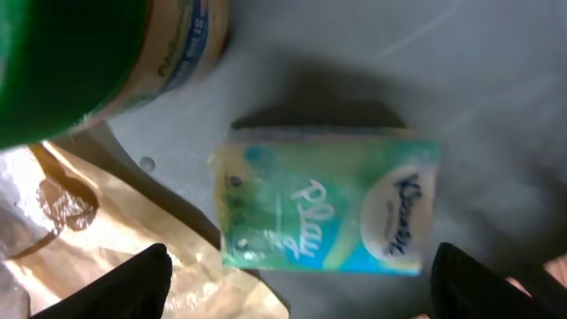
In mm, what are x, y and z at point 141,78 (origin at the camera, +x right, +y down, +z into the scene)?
(-29, -17, 58)

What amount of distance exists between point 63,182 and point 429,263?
0.514ft

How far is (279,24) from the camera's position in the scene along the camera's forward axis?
0.104 m

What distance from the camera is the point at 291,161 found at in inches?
3.55

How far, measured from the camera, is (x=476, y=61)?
0.337 ft

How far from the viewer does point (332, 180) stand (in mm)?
90

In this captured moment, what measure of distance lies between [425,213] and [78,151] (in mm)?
132

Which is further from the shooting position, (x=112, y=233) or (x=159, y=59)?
(x=112, y=233)

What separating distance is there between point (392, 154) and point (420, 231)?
0.028m

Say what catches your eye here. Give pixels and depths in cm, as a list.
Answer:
- tissue pack [328,199]: 9.2 cm
- green-lidded jar [105,53]: 4.4 cm

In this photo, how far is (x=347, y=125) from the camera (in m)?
0.115

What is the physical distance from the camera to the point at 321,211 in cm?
9.3

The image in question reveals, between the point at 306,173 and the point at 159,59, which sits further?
the point at 306,173

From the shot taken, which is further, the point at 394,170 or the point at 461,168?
the point at 461,168

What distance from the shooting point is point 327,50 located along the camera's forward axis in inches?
4.18

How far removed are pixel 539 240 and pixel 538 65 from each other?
0.069m

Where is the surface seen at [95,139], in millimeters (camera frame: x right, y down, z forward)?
(-80, -9, 120)

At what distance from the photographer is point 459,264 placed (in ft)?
0.250
